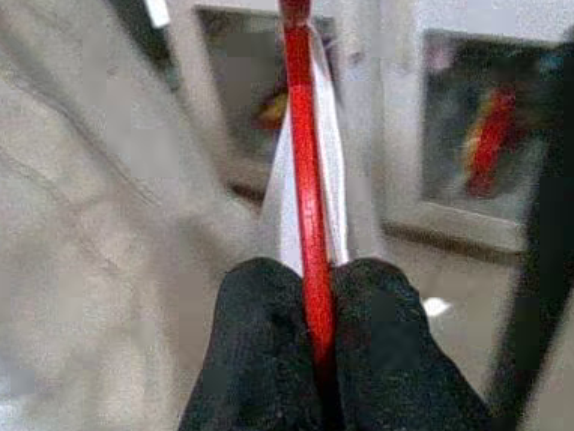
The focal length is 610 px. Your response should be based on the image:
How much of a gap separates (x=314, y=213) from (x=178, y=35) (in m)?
0.925

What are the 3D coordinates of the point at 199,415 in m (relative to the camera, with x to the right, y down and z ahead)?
(-0.009, 0.022, 0.064)

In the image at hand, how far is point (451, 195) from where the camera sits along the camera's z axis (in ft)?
3.211

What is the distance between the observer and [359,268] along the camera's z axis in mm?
87

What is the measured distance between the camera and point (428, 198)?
968mm

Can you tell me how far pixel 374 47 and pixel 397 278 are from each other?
0.766 metres

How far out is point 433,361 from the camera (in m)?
0.069

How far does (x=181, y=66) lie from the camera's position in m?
0.988

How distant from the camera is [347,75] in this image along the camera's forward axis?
857 millimetres

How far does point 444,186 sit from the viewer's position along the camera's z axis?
977 mm

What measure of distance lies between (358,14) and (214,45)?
0.874ft

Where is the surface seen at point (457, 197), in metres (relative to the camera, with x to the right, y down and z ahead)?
(0.275, -0.029, 0.977)

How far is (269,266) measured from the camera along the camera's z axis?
88mm

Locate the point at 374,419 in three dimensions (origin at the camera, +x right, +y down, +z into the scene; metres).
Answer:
(0.009, 0.021, 0.061)

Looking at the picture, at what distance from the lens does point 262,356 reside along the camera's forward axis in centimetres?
6.8

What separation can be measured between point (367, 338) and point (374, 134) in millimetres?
855
